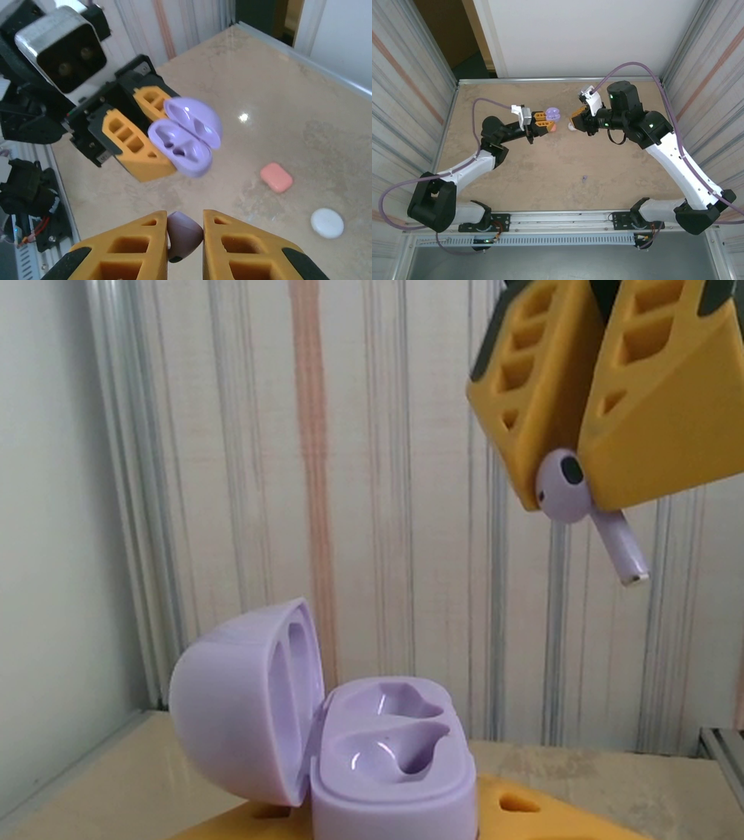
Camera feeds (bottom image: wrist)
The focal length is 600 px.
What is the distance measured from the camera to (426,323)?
0.69 metres

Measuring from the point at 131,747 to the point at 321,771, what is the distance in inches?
29.57

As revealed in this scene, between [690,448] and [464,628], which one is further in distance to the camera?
[464,628]

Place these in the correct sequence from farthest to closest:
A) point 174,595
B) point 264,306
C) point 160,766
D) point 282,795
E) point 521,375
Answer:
point 174,595 > point 264,306 > point 160,766 > point 521,375 > point 282,795

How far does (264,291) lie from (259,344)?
0.06 meters

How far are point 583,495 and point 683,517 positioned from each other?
0.62 metres

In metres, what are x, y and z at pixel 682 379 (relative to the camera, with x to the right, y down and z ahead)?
(0.058, -0.034, 0.110)

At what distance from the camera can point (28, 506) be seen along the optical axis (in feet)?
2.38

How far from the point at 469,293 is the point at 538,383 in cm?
59.8

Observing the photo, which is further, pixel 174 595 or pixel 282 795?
pixel 174 595

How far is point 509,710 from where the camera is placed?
2.494 ft

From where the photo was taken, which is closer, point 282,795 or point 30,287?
point 282,795

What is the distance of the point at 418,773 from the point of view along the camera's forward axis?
75mm

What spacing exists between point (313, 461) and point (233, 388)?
5.36 inches

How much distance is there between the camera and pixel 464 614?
750 mm

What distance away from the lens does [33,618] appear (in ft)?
2.42

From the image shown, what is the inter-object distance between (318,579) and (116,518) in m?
0.32

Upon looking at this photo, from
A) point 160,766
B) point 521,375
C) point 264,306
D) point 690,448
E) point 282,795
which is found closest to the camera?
point 282,795

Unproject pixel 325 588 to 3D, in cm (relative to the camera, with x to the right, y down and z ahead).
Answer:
(-6.1, 3.9, 79.2)

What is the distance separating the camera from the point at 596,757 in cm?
65.5

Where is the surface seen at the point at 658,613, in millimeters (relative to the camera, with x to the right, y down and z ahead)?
(338, 63, 688)

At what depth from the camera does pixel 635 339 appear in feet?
0.41

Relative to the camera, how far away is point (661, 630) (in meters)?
0.69
